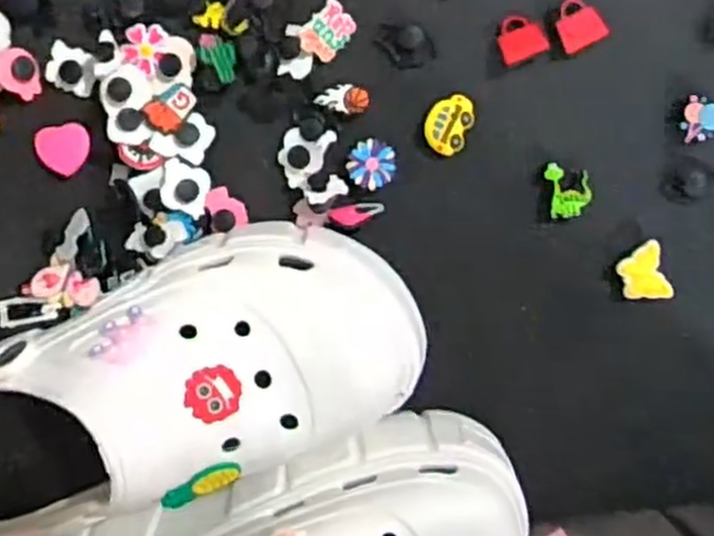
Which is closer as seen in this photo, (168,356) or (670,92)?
(168,356)

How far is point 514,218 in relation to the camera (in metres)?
0.401

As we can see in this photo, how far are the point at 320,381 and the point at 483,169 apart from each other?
14.0cm

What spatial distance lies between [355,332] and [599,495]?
18.0 centimetres

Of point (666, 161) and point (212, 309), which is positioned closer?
point (212, 309)

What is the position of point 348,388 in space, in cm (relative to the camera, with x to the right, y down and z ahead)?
(-0.4, 5.2, 34.1)

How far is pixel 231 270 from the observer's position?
1.147ft

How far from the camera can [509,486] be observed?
37.1cm

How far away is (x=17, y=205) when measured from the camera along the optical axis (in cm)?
41.2

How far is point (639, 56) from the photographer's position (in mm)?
382

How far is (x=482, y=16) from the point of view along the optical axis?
0.381m

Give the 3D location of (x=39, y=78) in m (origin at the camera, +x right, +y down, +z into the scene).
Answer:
(-0.163, -0.098, 0.398)

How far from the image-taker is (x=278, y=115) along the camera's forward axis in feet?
1.292

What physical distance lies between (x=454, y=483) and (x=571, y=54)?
0.214 metres

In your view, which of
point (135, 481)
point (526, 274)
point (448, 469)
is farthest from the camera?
point (526, 274)

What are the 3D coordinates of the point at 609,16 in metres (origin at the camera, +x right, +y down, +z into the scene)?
(0.124, -0.123, 0.379)

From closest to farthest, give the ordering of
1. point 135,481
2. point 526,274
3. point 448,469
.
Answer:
point 135,481
point 448,469
point 526,274

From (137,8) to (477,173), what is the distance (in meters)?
0.190

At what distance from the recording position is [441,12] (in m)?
0.381

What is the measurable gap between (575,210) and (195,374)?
0.202 meters

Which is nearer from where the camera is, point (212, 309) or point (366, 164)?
point (212, 309)

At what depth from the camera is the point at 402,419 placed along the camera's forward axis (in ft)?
1.323

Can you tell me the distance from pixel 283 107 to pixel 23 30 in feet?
0.455
